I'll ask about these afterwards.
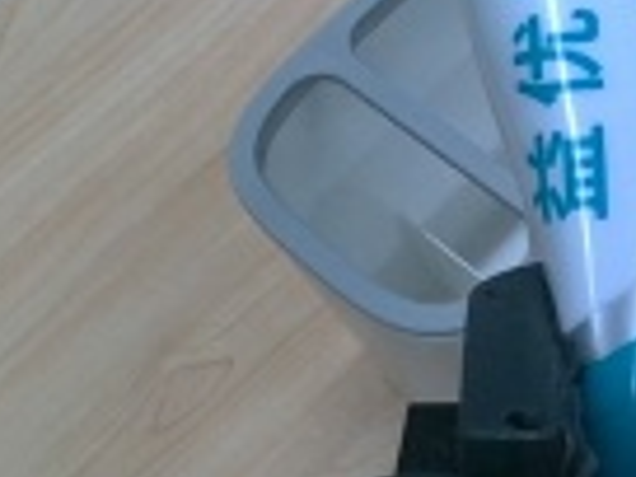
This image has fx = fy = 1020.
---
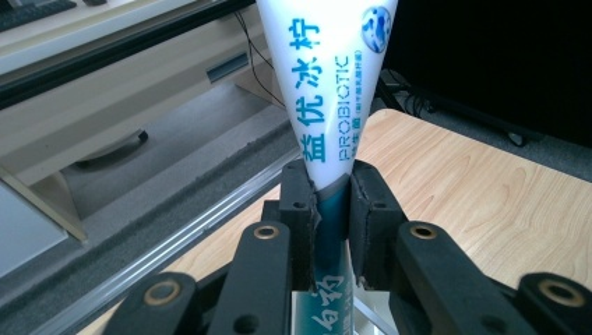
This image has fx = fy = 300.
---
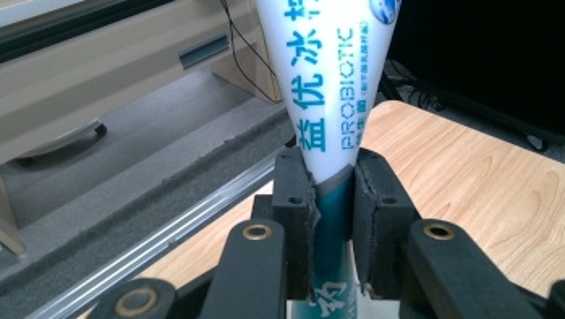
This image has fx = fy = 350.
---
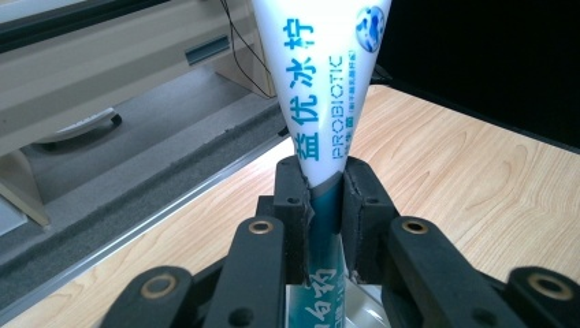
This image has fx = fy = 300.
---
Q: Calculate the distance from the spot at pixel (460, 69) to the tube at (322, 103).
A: 1281 mm
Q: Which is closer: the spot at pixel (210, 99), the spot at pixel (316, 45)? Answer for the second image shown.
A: the spot at pixel (316, 45)
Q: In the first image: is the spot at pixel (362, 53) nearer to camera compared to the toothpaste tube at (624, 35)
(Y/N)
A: N
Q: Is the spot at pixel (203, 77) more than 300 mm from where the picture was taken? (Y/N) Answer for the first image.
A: Y
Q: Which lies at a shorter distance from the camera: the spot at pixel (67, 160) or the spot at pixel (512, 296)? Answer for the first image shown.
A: the spot at pixel (512, 296)
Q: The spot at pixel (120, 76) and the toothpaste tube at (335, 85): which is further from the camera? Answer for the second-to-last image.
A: the spot at pixel (120, 76)
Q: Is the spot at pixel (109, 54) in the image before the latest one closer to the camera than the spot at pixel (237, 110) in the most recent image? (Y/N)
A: Y
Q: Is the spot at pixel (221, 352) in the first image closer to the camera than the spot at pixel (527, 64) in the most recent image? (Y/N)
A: Y
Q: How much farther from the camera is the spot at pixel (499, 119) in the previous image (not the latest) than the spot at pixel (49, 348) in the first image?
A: 885 mm
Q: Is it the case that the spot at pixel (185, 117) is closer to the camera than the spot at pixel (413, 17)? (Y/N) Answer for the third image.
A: N
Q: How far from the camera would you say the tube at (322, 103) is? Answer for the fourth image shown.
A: 78 mm
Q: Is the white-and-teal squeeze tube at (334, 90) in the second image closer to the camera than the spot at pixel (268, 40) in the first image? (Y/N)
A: Y
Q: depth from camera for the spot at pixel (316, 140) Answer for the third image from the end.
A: 85 mm
